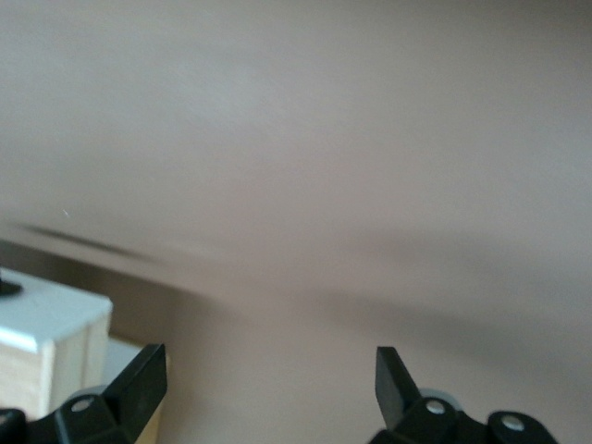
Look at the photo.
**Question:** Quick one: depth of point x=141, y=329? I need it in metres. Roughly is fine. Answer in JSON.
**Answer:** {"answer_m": 0.45}

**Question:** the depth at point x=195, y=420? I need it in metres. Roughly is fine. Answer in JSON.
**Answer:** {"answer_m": 0.46}

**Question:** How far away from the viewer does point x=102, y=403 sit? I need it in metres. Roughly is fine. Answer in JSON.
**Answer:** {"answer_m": 0.11}

